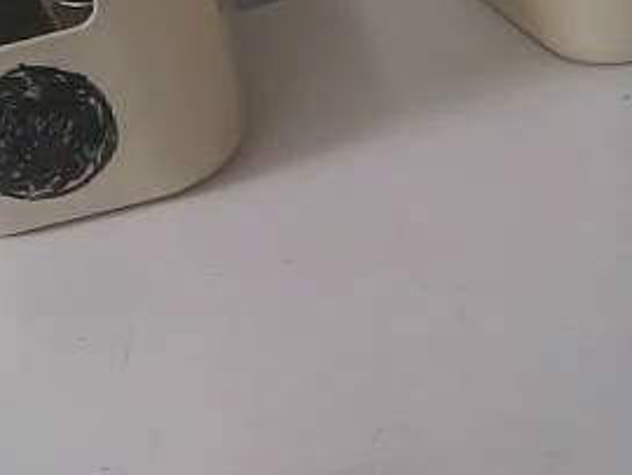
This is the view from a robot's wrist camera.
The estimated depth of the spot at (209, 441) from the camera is 37.5 centimeters.
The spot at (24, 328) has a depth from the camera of 46.3 centimeters.
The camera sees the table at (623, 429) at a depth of 33.7 centimeters.
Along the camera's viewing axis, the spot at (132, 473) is 37.0 centimeters out.
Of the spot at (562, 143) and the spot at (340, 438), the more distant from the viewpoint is the spot at (562, 143).
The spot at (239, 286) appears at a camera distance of 45.3 centimeters.
